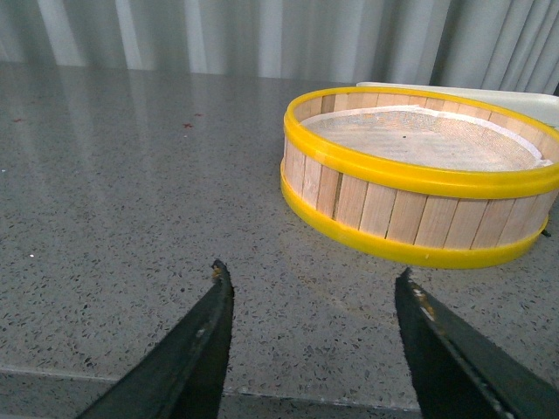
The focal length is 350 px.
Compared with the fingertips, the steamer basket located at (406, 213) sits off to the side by 6.9 cm right.
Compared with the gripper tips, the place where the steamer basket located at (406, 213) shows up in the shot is higher.
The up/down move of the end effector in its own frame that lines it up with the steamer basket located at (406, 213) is 3.7 cm down.
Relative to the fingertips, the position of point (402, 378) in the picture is lower.
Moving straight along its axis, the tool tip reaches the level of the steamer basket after 10.8 cm.
